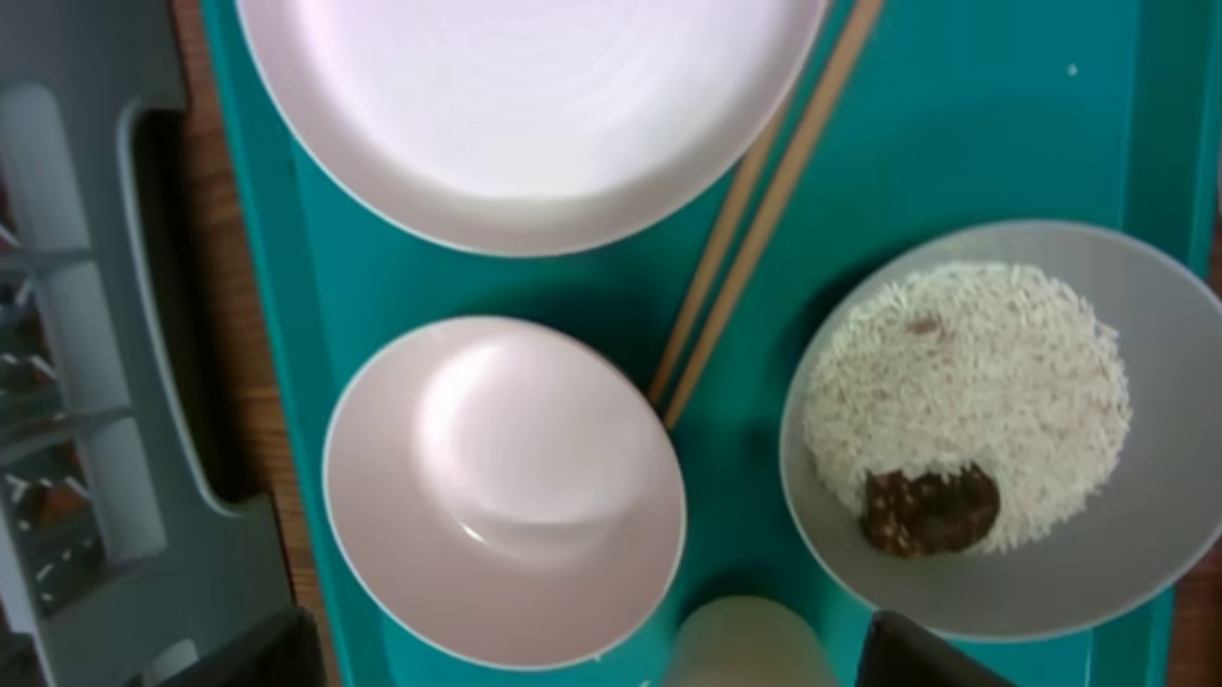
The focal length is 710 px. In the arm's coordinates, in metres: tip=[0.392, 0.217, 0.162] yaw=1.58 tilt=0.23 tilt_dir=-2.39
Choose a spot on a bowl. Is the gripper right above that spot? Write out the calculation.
Bowl: at (1031, 594)
Where the gripper would land: (654, 403)
Offset right in the image ≈ 0.114 m
Offset up in the image ≈ -0.054 m
Image right, in the arm's axes = (cos(yaw), sin(yaw)) = (cos(1.58), sin(1.58)) = (-0.009, 1.000)
Image up, in the arm's axes = (-sin(yaw), cos(yaw)) = (-1.000, -0.009)
Move = offset right × image right + offset up × image up = 0.114 × (-0.009, 1.000) + (-0.054) × (-1.000, -0.009) = (0.053, 0.114) m
Target = tip + move = (0.392, 0.217) + (0.053, 0.114) = (0.445, 0.331) m
Length of the move = √(0.053² + 0.114²) = 0.126 m
Lined up (within 0.02 m)? 0.126 ≥ 0.02, so no
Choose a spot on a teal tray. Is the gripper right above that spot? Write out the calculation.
Teal tray: at (1031, 109)
Where the gripper would land: (654, 403)
Offset right in the image ≈ 0.109 m
Offset up in the image ≈ 0.086 m
Image right, in the arm's axes = (cos(yaw), sin(yaw)) = (cos(1.58), sin(1.58)) = (-0.009, 1.000)
Image up, in the arm's axes = (-sin(yaw), cos(yaw)) = (-1.000, -0.009)
Move = offset right × image right + offset up × image up = 0.109 × (-0.009, 1.000) + 0.086 × (-1.000, -0.009) = (-0.087, 0.108) m
Target = tip + move = (0.392, 0.217) + (-0.087, 0.108) = (0.305, 0.325) m
Length of the move = √((-0.087)² + 0.108²) = 0.139 m
Lined up (within 0.02 m)? 0.139 ≥ 0.02, so no
